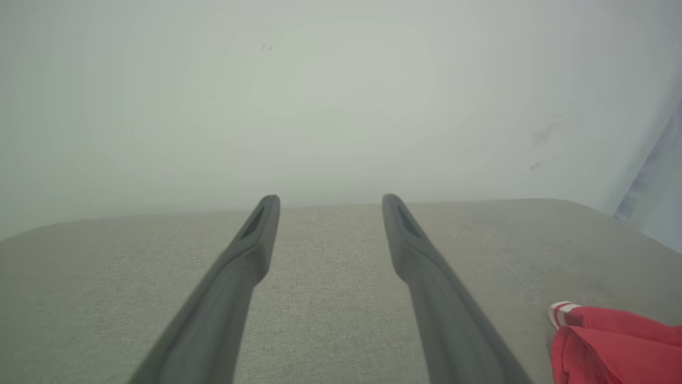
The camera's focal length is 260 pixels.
Along the camera's viewing axis, the garment located at x=613, y=342 is 207 mm out.
From the camera's viewpoint, the farther of the spot at pixel x=46, y=132 and the spot at pixel x=271, y=342 is the spot at pixel x=46, y=132.
Taking depth into account, the spot at pixel x=549, y=249 and the garment located at x=613, y=342 are 194 mm apart.
The camera is separated from the spot at pixel x=549, y=249 by 381 mm.
Between the spot at pixel x=149, y=266 and the spot at pixel x=443, y=19, the lens is nearest to the spot at pixel x=149, y=266.
From the viewpoint of this photo, the spot at pixel x=297, y=20 is 477 mm away.
The range from the camera to the spot at pixel x=215, y=149 is 541 mm.
In the real scene, the spot at pixel x=46, y=132 and the spot at pixel x=271, y=342 are separated by 591 mm, point to point.
